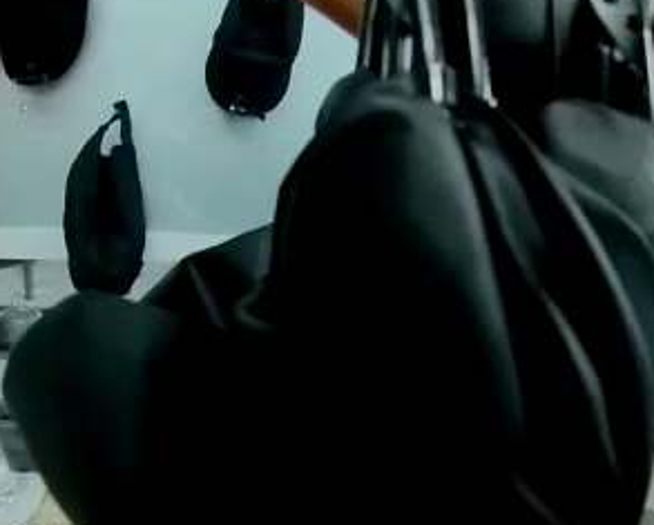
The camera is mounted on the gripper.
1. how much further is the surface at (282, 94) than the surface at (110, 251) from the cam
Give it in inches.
Relative to the surface at (110, 251), the surface at (282, 94) is further back by 3.5 inches.
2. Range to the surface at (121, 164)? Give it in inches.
The range from the camera to the surface at (121, 164) is 19.5 inches.
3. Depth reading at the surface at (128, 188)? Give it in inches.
The depth at the surface at (128, 188) is 19.6 inches.
